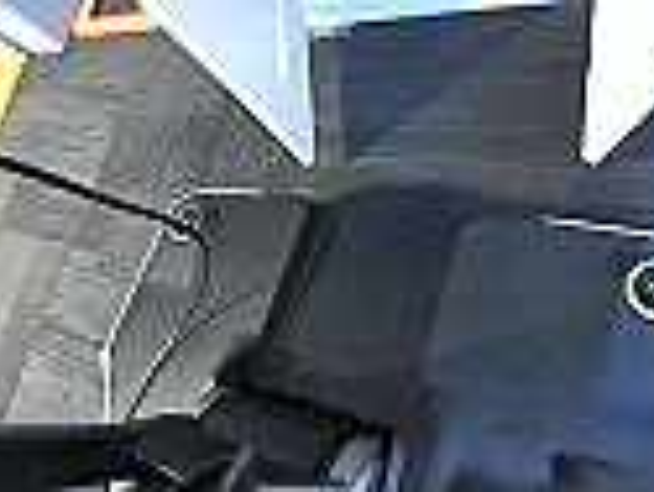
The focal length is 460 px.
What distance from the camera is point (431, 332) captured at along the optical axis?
48.4 cm

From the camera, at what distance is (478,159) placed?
2.574 ft

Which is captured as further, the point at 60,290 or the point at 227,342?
the point at 60,290

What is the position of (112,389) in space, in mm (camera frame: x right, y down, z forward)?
(-276, 185, 582)

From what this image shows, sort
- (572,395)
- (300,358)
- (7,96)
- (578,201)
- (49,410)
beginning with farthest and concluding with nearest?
(7,96) > (49,410) > (578,201) > (300,358) > (572,395)

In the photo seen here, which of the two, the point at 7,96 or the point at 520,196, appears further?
the point at 7,96

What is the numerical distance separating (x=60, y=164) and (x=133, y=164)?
1.015 ft

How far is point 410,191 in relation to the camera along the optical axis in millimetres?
824

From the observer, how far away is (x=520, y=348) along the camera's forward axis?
0.415m

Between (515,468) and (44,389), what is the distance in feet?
3.571

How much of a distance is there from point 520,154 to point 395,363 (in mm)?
462

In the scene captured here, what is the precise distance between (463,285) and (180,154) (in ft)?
2.787

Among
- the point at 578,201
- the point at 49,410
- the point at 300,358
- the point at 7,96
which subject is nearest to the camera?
the point at 300,358

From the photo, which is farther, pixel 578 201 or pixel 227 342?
pixel 578 201

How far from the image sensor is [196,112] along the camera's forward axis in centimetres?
111.6

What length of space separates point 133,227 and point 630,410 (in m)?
1.032

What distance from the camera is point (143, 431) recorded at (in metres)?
0.337

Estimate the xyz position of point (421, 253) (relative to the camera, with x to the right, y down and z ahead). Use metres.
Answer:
(0.110, 0.009, 0.535)

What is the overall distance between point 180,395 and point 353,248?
0.888 ft

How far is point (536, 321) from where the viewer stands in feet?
1.372

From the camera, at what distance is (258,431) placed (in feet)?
1.297

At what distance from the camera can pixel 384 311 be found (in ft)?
1.693

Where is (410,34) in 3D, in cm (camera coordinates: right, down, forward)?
(16.8, -42.4, 91.7)
